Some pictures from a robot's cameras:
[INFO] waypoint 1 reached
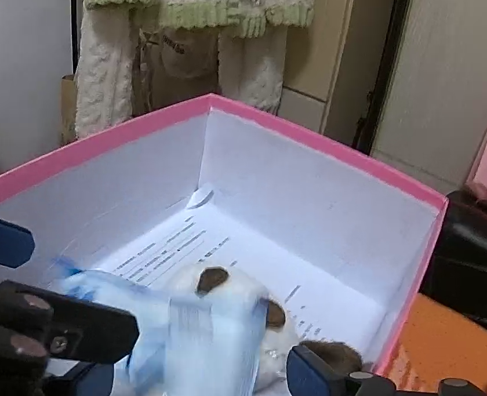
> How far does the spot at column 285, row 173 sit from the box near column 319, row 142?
About 0.040 metres apart.
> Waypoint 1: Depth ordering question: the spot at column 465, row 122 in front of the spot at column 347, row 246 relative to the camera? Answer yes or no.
No.
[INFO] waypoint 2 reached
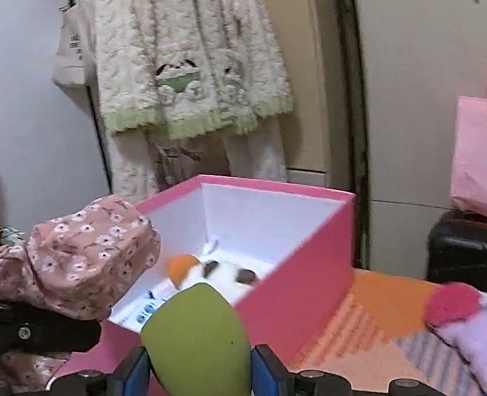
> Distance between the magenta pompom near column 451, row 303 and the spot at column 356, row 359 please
Roughly 0.108 metres in a straight line.
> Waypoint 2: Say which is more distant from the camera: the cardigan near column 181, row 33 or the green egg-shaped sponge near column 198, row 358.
The cardigan, by depth.
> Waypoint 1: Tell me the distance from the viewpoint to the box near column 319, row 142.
It's roughly 0.312 metres from the lens.
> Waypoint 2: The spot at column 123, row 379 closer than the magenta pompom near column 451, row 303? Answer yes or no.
Yes.
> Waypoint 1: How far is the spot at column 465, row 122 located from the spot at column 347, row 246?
I'd say 0.715 metres.
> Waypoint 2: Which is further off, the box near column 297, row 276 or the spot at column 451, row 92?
My answer is the spot at column 451, row 92.
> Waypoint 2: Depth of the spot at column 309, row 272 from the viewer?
Roughly 0.360 metres.
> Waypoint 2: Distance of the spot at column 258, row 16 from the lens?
Looks like 1.139 metres.
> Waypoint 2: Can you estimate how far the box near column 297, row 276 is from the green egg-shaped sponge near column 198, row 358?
It comes to 0.218 metres.
